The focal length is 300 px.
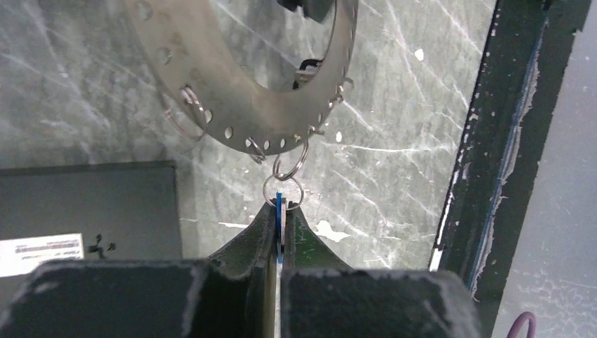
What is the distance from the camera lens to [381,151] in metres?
0.272

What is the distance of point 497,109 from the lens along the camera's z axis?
310 millimetres

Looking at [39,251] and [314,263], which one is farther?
[39,251]

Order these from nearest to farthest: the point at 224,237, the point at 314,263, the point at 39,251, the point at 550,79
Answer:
the point at 314,263 < the point at 39,251 < the point at 224,237 < the point at 550,79

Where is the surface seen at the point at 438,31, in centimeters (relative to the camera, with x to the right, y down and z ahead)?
(12.8, -12.6, 27.3)

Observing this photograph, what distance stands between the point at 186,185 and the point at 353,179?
13.8 centimetres

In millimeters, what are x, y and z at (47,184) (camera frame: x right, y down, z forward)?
(-143, 8, 172)

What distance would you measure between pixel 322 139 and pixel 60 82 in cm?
18.2

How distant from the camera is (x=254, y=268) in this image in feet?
0.226

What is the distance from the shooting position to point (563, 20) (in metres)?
0.317

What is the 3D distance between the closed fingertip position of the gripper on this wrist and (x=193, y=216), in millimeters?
107

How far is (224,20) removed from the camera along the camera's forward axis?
21.2 centimetres

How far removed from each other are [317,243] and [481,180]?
11.57 inches

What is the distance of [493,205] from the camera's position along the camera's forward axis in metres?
0.326

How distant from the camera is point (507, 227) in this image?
33.9 centimetres

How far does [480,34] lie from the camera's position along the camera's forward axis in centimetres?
28.9

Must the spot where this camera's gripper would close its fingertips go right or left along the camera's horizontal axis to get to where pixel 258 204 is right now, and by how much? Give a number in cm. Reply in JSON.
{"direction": "left", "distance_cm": 2.5}

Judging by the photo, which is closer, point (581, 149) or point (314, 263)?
point (314, 263)

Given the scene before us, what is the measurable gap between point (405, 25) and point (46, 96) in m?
0.271

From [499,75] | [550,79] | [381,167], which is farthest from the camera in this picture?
[550,79]

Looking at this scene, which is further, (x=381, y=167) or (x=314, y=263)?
(x=381, y=167)

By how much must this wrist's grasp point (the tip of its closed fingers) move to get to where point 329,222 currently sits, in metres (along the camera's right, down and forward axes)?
(0.034, 0.027, 0.117)

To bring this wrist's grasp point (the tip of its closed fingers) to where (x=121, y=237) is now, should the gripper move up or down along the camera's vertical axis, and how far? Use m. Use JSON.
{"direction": "down", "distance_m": 0.024}

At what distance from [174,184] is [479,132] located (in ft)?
0.954

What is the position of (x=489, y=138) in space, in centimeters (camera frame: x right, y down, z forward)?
(19.9, -3.4, 31.3)

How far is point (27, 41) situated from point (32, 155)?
0.068m

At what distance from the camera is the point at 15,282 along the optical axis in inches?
6.83
